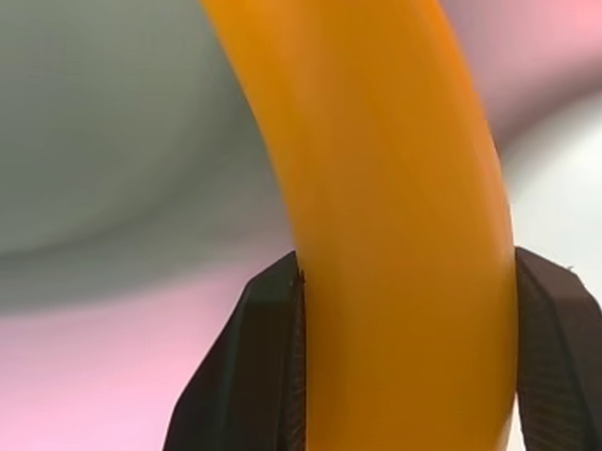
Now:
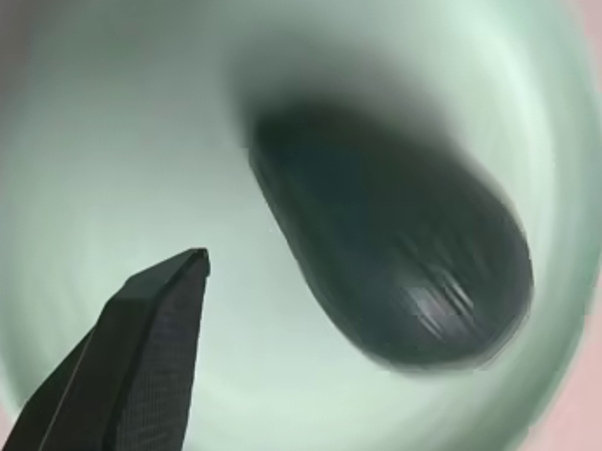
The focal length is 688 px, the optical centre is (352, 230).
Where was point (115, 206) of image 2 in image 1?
hidden
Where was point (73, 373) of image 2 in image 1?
on the gripper
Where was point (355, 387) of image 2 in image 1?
out of view
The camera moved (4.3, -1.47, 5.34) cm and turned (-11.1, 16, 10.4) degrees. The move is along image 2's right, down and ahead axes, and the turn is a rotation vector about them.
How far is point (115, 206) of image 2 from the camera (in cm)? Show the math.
Same point in image 1: hidden, so can't triangulate
Depth by eye ≈ 17.4 cm
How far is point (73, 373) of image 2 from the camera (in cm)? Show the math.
Same point in image 1: it moves with the camera, so can't triangulate
Depth by eye ≈ 8.9 cm
